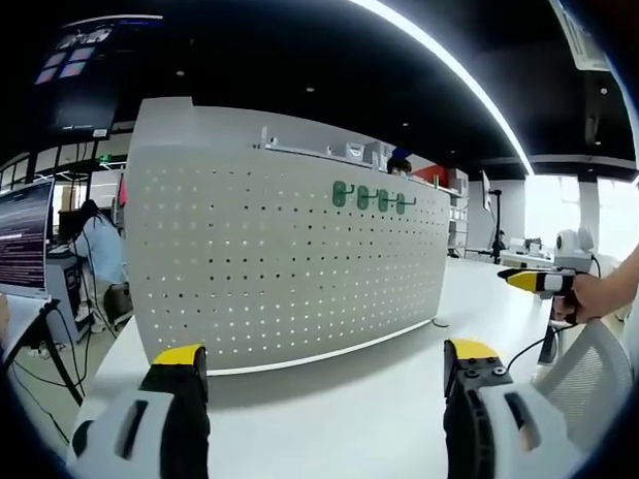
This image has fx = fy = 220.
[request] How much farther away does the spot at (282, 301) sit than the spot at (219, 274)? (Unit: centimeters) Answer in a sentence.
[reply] How much farther the spot at (282, 301) is than the spot at (219, 274) from the camera: 4.9 cm.
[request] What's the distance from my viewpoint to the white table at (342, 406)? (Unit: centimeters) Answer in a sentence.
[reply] The z-distance from the camera to the white table at (342, 406) is 25.8 cm.
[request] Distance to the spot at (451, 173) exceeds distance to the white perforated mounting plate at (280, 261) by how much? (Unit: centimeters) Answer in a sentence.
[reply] The range offset of the spot at (451, 173) beyond the white perforated mounting plate at (280, 261) is 377.3 cm.
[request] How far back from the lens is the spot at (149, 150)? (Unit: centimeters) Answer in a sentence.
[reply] The distance from the camera to the spot at (149, 150) is 22.8 cm.
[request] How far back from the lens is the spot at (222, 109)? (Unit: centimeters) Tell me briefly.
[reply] The spot at (222, 109) is at a depth of 233.9 cm.
